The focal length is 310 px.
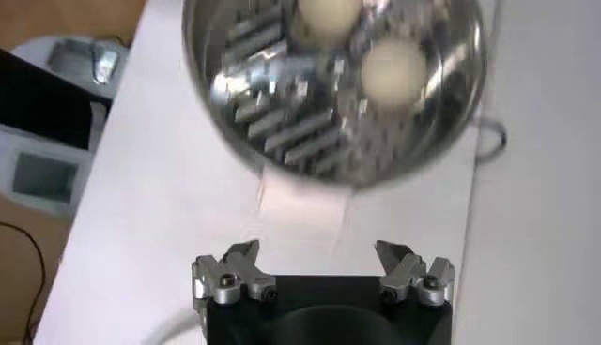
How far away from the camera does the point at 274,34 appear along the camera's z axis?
0.36 metres

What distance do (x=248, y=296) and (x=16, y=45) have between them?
5.279 ft

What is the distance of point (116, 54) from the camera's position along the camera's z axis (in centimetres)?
101.8

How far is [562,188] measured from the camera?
0.54 meters

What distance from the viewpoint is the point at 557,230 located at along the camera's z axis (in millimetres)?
525

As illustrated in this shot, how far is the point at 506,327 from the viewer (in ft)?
1.62

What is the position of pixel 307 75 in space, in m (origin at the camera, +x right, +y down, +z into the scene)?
(0.004, -0.114, 0.357)

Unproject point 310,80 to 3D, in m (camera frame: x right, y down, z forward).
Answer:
(0.007, -0.109, 0.356)

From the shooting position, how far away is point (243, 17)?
1.170 ft

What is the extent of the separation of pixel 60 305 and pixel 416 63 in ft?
1.83

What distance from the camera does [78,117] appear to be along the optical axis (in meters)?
0.86

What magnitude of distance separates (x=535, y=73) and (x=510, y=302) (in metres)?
0.41

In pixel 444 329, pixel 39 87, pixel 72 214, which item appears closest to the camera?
pixel 444 329

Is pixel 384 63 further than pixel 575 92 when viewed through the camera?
No

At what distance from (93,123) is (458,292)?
3.381 ft

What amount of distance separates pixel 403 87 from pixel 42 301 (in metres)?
1.36

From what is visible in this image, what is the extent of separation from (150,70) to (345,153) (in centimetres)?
34.9

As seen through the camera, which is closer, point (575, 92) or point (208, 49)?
point (208, 49)

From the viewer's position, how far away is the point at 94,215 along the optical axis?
44.7cm

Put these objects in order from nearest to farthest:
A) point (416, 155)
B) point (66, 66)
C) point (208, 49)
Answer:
point (416, 155), point (208, 49), point (66, 66)

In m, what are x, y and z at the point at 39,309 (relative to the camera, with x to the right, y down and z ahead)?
(-0.915, 0.471, 1.058)

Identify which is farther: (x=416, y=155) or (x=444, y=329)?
(x=416, y=155)

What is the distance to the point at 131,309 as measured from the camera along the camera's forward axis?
0.43m
